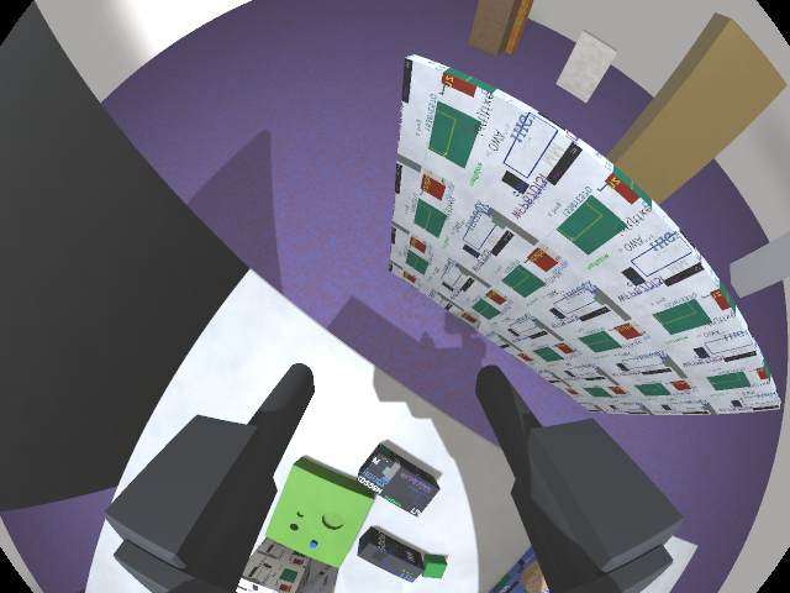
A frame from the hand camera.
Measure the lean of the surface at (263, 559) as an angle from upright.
0 deg.

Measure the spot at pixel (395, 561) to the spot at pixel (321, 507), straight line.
10 cm.

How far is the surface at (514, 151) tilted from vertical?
0 deg.

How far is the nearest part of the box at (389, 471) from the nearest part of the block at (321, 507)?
1 cm.

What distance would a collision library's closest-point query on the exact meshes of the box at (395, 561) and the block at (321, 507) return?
1 cm.

